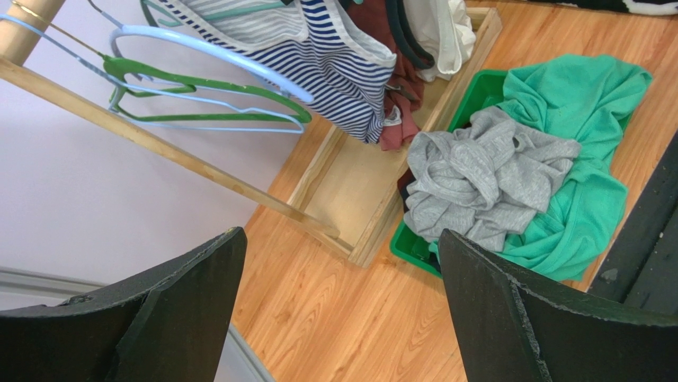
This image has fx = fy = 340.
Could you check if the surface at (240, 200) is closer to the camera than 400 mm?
No.
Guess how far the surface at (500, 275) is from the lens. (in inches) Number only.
4
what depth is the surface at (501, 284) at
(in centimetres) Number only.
9
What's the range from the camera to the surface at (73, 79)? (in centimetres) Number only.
57
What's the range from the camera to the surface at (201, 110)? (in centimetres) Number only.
73
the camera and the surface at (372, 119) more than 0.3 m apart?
Yes.
